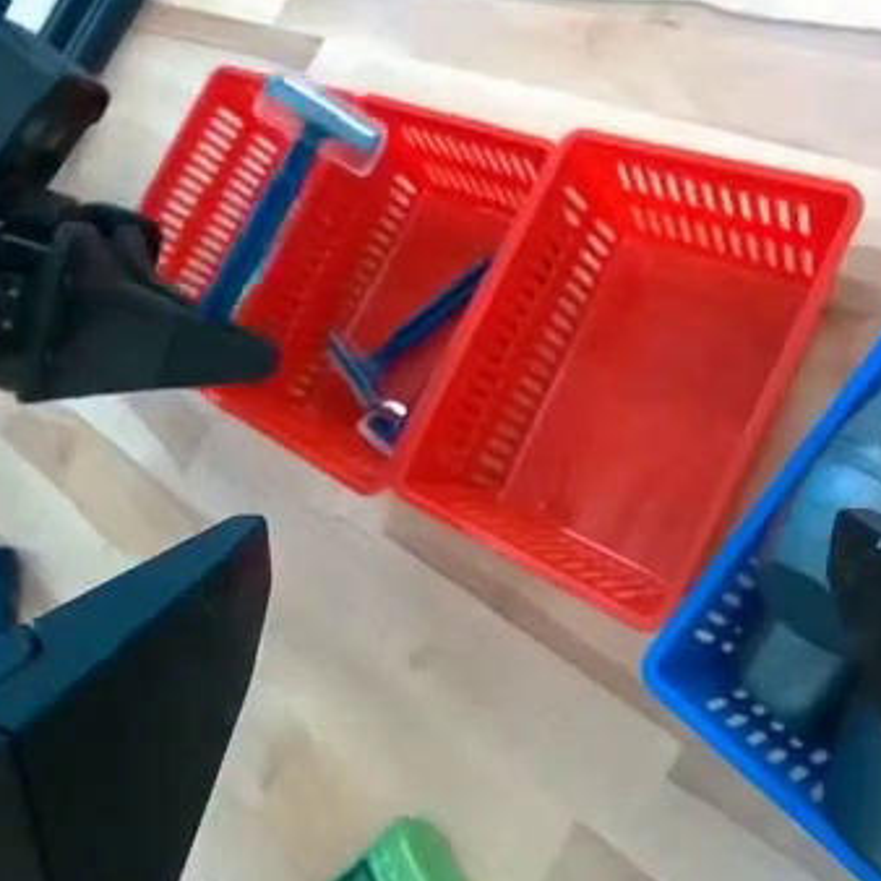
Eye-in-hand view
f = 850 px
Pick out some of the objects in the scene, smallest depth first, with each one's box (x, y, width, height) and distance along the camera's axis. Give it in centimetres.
- red basket: [396, 133, 467, 495]; 34.2 cm
- red basket: [143, 68, 410, 425]; 41.0 cm

